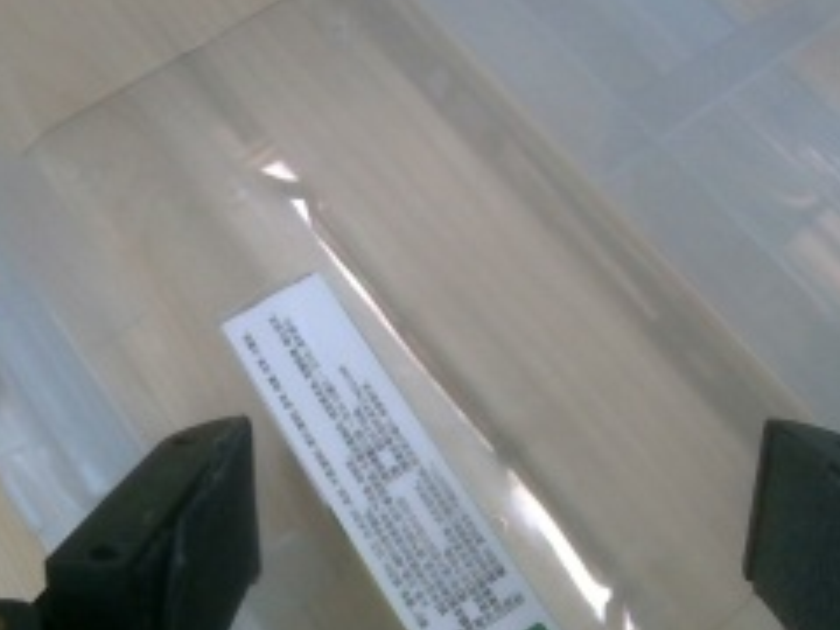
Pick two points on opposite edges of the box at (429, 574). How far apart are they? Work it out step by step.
Real span ≈ 2.6 cm
Edges: (389, 601), (491, 533)
Span in the image = sqrt((491 - 389)^2 + (601 - 533)^2) = 123 px
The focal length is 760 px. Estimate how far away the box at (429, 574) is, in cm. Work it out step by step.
Depth = focal length * real span / span in the image = 760 * 2.6 / 123 = 16.1 cm
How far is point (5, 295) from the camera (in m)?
0.177
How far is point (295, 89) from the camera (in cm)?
31.2
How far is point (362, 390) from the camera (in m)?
0.174
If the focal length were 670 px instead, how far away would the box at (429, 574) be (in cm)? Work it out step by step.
Depth = focal length * real span / span in the image = 670 * 2.6 / 123 = 14.2 cm
